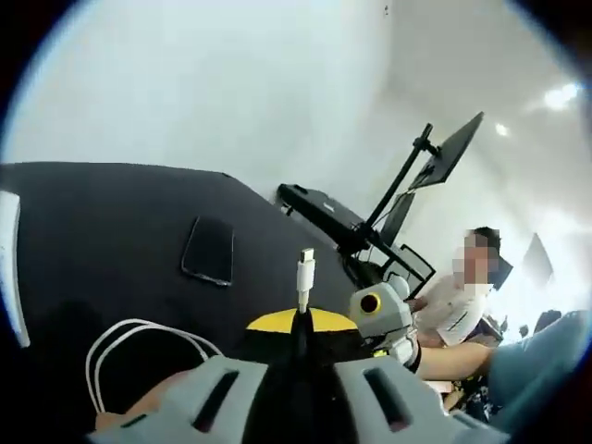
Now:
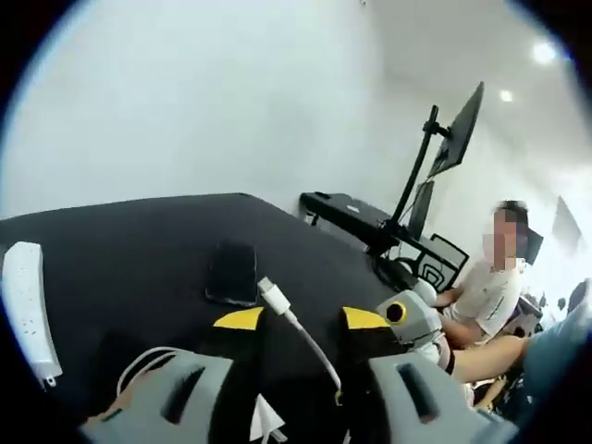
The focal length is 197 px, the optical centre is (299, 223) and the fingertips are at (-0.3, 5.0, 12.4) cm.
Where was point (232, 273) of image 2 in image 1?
[209, 250]
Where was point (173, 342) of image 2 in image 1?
[148, 316]
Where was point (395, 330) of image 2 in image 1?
[367, 326]
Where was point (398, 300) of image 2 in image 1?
[373, 291]
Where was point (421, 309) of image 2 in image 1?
[395, 302]
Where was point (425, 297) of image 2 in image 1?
[400, 292]
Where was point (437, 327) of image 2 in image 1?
[409, 323]
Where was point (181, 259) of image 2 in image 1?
[160, 229]
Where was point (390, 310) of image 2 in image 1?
[365, 300]
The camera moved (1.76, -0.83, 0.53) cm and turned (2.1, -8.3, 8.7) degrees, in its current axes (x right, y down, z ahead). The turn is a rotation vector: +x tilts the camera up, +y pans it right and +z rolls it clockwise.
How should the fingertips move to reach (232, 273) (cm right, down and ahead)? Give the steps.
Same point in image 1: (209, 250)
Lens distortion: too large to triangulate
Depth ≈ 30.5 cm
Right of the camera ≈ -11.1 cm
Down from the camera ≈ 8.2 cm
Offset = (right, down, depth) − fingertips = (-11.1, 8.2, 30.5) − (-0.3, 5.0, 12.4) = (-10.8, 3.2, 18.1) cm
If I closed now, would that point be between the fingertips? no
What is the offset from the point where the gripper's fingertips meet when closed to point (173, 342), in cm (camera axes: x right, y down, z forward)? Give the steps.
Same point in image 1: (148, 316)
Lens distortion: noticeable, but triangulation still works here
With the camera's turn undone = (148, 316) rotated by (-2.1, 8.3, -8.7) degrees = (201, 335)
Parallax in x = 201 − 173 = 28 px
Pixels from centre = 201 − 299 = -98 px
Depth = (focal length × move right − pixels from centre × move ahead) / parallax = (197 × 1.76 − (-98) × 0.53) / 28 = (346.72 − (-51.94)) / 28 = 398.66 / 28 = 14.2 cm
Right of the camera ≈ -12.9 cm
Down from the camera ≈ 12.2 cm
Offset = (right, down, depth) − fingertips = (-12.9, 12.2, 14.2) − (-0.3, 5.0, 12.4) = (-12.6, 7.2, 1.8) cm
If I closed now, would that point be between the fingertips? no
